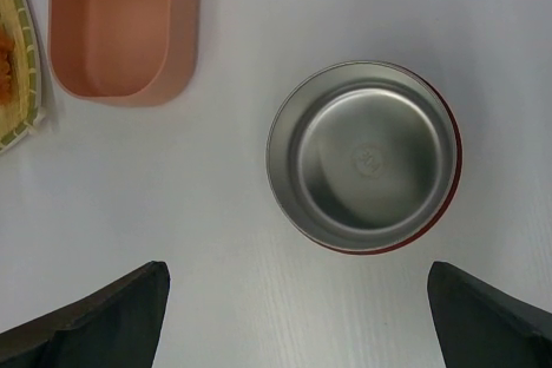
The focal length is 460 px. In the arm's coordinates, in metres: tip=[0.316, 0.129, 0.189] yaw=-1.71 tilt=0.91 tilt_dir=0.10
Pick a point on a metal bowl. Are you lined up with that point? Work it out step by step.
Metal bowl: pixel (363, 156)
Spot straight below the gripper: (364, 246)
Error right in the picture ≈ -0.006 m
Error up in the picture ≈ 0.058 m
Picture right, in the arm's axes = (cos(yaw), sin(yaw)) = (cos(-1.71), sin(-1.71)) = (-0.139, -0.990)
Picture up, in the arm's axes = (-sin(yaw), cos(yaw)) = (0.990, -0.139)
Move = error right · picture right + error up · picture up = -0.006 · (-0.139, -0.990) + 0.058 · (0.990, -0.139) = (0.058, -0.002) m
Goal = tip + move = (0.316, 0.129) + (0.058, -0.002) = (0.374, 0.127) m
Distance to move = √(0.058² + (-0.002)²) = 0.058 m
Lined up (within 0.02 m)? 0.058 ≥ 0.02, so no
